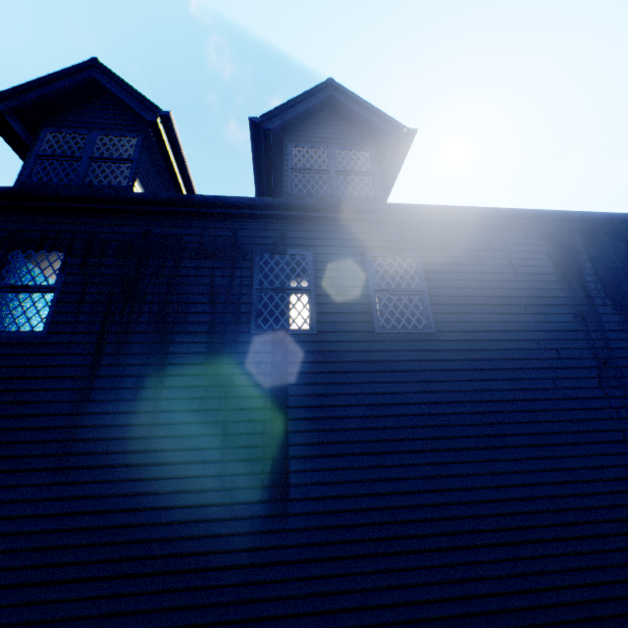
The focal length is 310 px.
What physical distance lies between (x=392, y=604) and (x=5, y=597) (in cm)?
438

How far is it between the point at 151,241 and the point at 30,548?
4373mm

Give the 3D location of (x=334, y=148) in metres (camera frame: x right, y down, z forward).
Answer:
(0.46, -3.75, 7.11)

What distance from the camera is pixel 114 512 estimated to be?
386 cm

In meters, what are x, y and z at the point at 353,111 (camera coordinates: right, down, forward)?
(0.88, -4.49, 6.96)

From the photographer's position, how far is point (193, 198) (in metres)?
5.36

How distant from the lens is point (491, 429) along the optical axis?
4.74m

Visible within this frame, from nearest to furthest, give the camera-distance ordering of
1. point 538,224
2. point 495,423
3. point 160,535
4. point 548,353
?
1. point 160,535
2. point 495,423
3. point 548,353
4. point 538,224

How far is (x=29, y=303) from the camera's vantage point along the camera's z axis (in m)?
6.75

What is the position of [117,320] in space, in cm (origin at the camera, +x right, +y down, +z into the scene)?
(-302, 10, 482)

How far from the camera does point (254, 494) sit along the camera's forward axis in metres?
4.09

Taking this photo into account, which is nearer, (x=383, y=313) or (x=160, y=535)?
(x=160, y=535)

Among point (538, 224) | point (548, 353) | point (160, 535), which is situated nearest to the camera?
point (160, 535)

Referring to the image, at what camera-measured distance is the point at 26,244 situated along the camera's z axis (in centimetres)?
515

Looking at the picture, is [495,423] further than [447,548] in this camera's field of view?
Yes

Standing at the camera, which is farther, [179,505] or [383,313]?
[383,313]

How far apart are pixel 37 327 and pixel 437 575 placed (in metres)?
8.78

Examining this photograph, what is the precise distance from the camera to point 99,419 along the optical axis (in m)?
4.25

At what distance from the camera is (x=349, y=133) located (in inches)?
290

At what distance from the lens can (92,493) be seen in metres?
3.92

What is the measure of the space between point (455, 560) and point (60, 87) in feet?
34.6

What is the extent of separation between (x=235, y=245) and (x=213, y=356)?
6.67 ft

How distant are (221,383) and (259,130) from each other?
5117 mm
